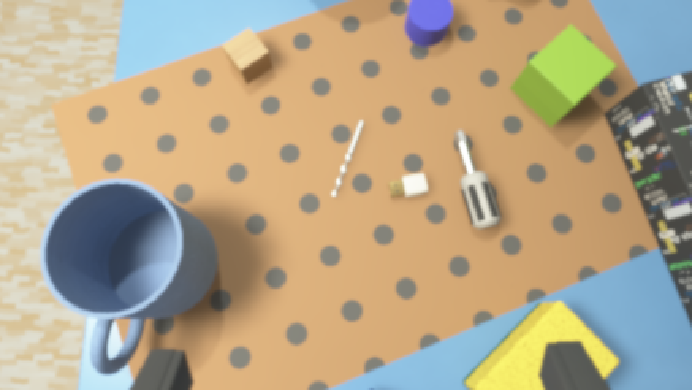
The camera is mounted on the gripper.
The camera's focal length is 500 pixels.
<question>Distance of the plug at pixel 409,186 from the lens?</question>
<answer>approx. 0.401 m</answer>
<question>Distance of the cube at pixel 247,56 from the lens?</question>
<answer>approx. 0.408 m</answer>
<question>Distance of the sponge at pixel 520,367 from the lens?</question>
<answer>approx. 0.341 m</answer>
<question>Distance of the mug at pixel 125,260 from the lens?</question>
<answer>approx. 0.392 m</answer>
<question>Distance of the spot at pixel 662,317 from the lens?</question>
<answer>approx. 0.388 m</answer>
